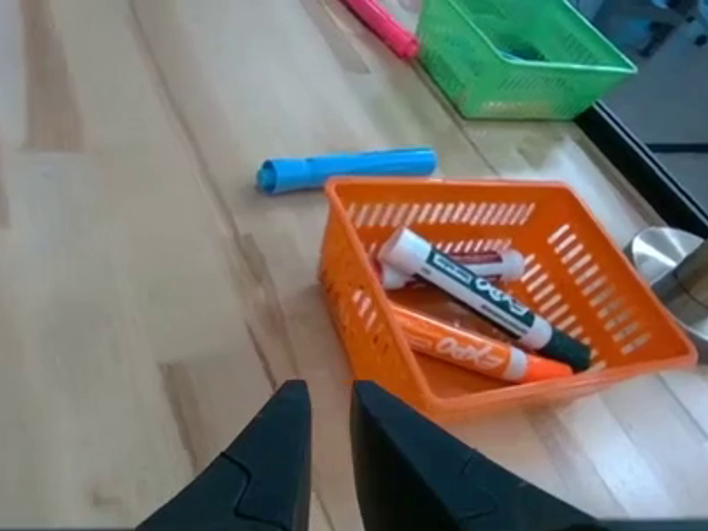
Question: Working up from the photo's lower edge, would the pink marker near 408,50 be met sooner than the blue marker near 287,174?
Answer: no

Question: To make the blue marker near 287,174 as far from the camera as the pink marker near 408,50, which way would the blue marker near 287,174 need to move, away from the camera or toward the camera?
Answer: away from the camera

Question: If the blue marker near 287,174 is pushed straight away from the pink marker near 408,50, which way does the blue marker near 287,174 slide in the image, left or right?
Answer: left

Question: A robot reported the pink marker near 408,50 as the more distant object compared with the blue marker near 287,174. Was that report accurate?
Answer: yes

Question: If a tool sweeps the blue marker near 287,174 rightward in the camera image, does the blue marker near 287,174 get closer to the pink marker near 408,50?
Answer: yes

